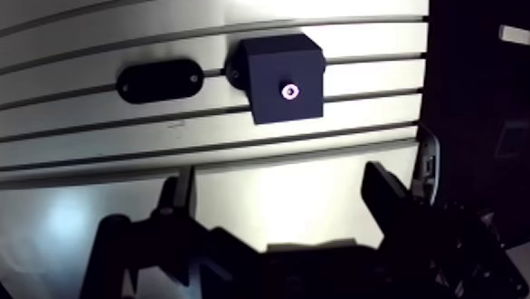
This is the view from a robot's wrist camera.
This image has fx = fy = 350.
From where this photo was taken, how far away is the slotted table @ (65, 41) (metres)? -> About 0.379 metres.
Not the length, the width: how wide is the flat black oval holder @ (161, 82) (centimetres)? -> About 4.7 centimetres.
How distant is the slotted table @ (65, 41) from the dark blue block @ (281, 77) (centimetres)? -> About 25.6 centimetres.
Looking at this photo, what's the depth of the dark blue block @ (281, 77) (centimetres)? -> About 33.4 centimetres.
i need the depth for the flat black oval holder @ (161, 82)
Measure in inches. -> About 15.4 inches.
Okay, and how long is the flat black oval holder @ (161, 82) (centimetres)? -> About 10.7 centimetres.
